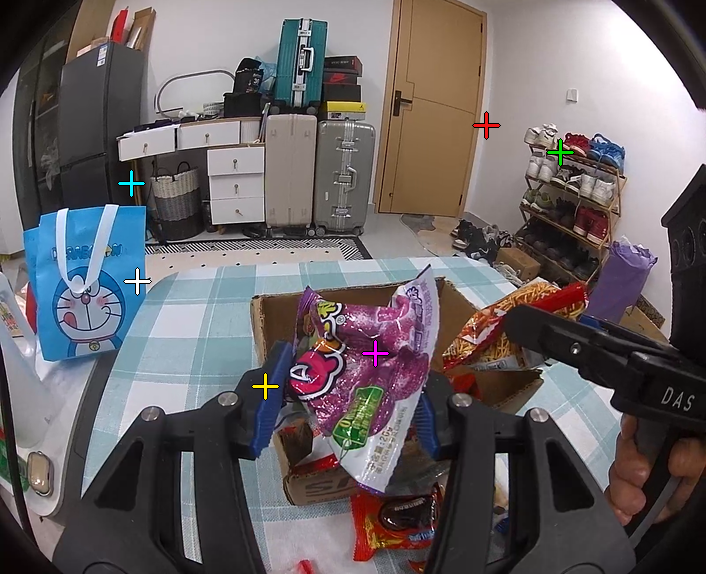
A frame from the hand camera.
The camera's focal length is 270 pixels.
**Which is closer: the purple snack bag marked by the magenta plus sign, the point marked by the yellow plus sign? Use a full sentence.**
Of the purple snack bag marked by the magenta plus sign and the point marked by the yellow plus sign, nearest the camera position is the point marked by the yellow plus sign.

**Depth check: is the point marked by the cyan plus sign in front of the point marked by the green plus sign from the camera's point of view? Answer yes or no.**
No

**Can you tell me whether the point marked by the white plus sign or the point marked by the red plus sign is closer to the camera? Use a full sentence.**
Between the point marked by the white plus sign and the point marked by the red plus sign, the one more in the foreground is the point marked by the white plus sign.

